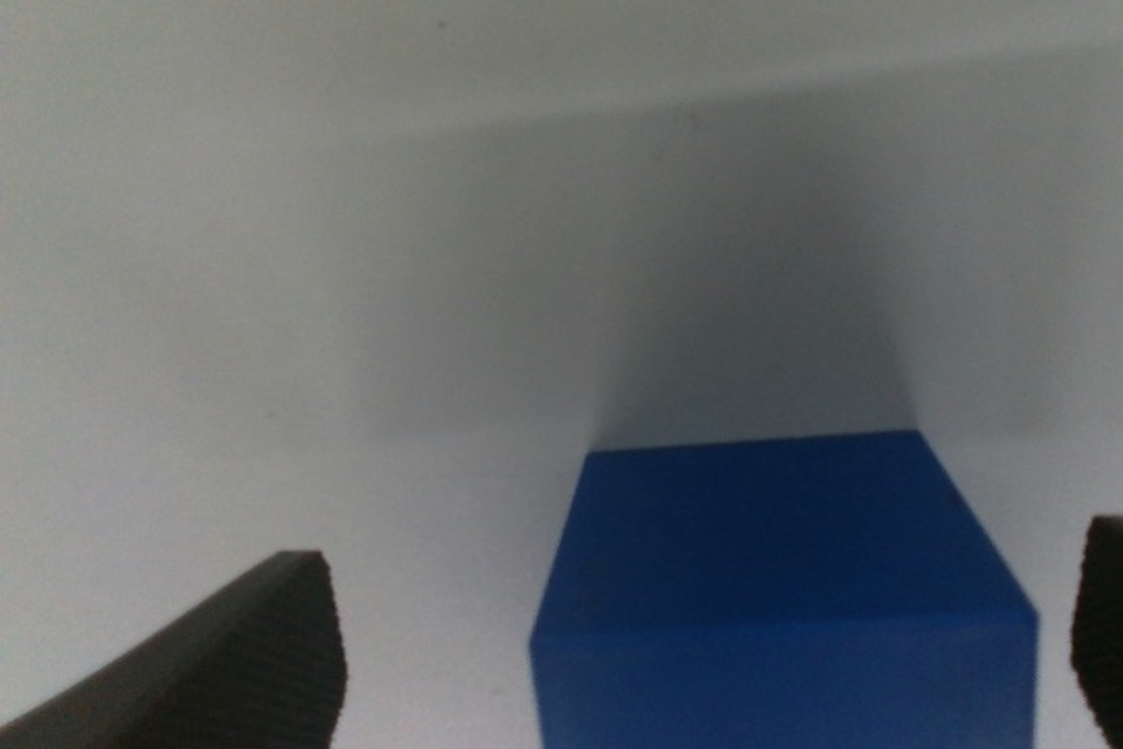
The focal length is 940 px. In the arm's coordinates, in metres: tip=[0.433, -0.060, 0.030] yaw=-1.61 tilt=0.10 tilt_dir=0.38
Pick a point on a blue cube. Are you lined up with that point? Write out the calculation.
Blue cube: at (787, 610)
Where the gripper would land: (705, 605)
Offset right in the image: about 0.010 m
Offset up in the image: about 0.005 m
Image right, in the arm's axes = (cos(yaw), sin(yaw)) = (cos(-1.61), sin(-1.61)) = (-0.039, -0.999)
Image up, in the arm's axes = (-sin(yaw), cos(yaw)) = (0.999, -0.039)
Move = offset right * image right + offset up * image up = 0.010 * (-0.039, -0.999) + 0.005 * (0.999, -0.039) = (0.005, -0.010) m
Goal = tip + move = (0.433, -0.060) + (0.005, -0.010) = (0.438, -0.070) m
Length of the move = sqrt(0.005^2 + (-0.010)^2) = 0.011 m
Lined up (within 0.02 m)? 0.011 < 0.02, so yes
